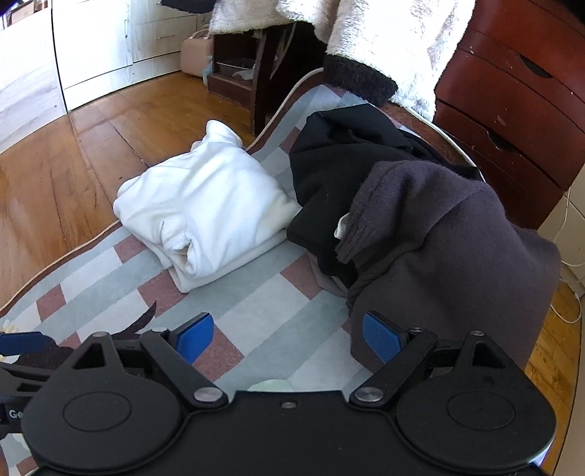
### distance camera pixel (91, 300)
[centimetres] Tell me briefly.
I'd say 39.1 cm.

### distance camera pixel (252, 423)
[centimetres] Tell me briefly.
I'd say 4.9 cm.

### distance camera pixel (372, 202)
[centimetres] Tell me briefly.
I'd say 31.8 cm.

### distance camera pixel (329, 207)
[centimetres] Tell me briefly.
I'd say 37.0 cm.

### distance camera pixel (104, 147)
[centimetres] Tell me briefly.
I'd say 63.2 cm.

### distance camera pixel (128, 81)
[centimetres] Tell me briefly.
I'd say 106.1 cm.

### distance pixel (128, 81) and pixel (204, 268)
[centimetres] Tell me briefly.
It's about 136.6 cm.

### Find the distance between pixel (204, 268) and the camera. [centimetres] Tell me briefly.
Its depth is about 39.0 cm.

